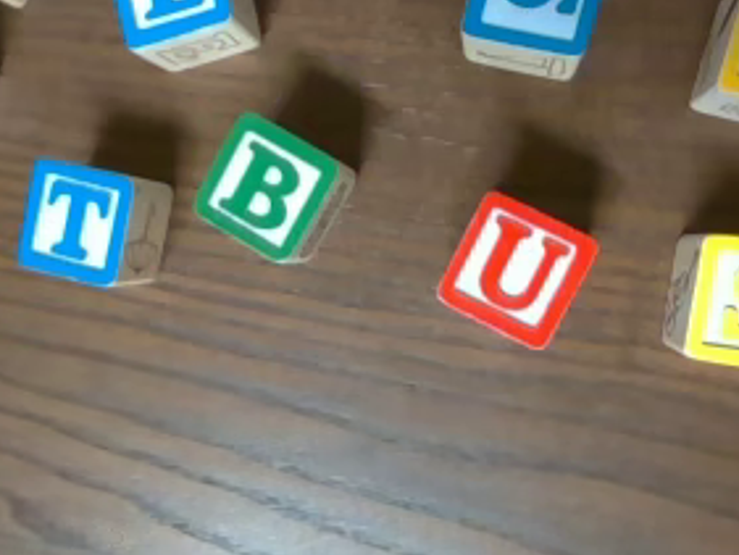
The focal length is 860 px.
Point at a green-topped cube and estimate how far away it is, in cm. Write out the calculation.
Location: (274, 190)
Edges: (243, 240), (301, 143)
Size in pixels = √((301 − 243)² + (240 − 143)²) = 113 px
Real size ≈ 2.9 cm
Distance from the camera = focal length × real size / size in pixels = 860 × 2.9 / 113 = 22.1 cm
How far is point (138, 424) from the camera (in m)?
0.265
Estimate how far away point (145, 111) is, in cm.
25.7
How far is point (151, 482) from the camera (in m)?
0.265
